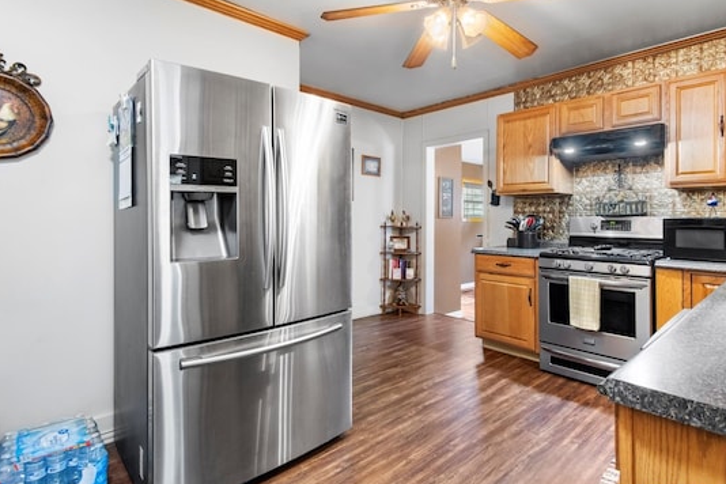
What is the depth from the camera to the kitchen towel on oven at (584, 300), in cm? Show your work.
Edge pixels: (584, 276), (584, 330)
Actual size across the view ≈ 39.0 cm
Size in pixels = 330 - 276 = 54 px
Focal length ≈ 400 px
Depth = focal length · actual size / size in pixels = 400 · 39.0 / 54 = 288.9 cm
